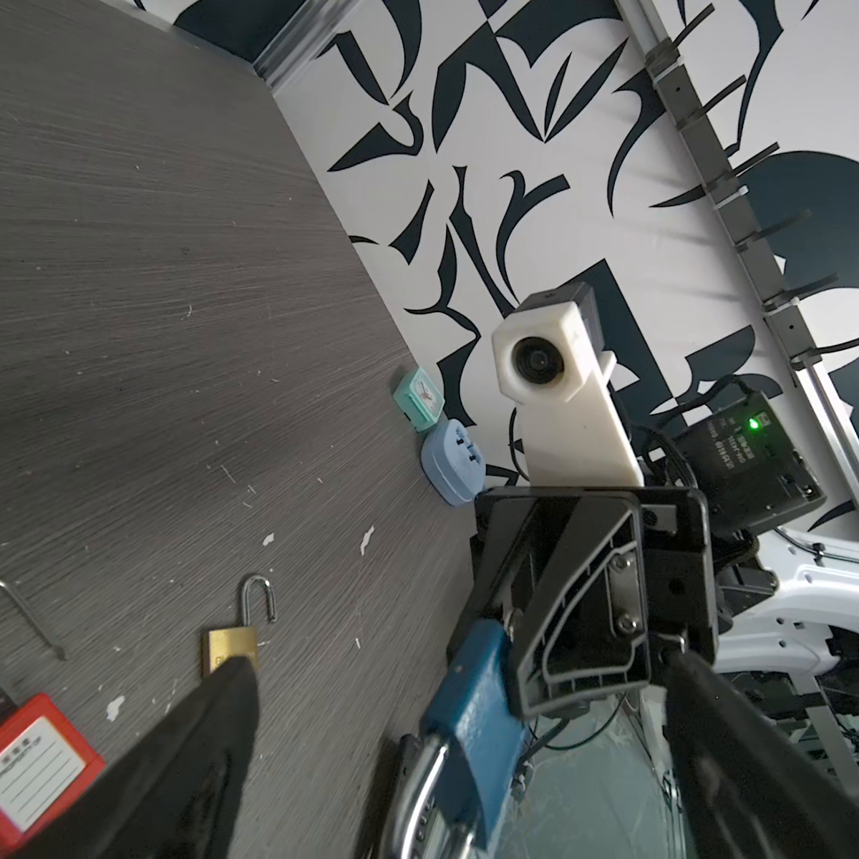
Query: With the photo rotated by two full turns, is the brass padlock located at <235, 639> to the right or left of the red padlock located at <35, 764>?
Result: right
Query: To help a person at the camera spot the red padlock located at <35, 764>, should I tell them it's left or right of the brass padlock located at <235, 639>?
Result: left
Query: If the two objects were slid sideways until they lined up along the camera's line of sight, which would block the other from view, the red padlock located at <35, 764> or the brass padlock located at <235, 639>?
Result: the red padlock
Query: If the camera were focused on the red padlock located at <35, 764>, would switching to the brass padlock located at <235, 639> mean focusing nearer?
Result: no
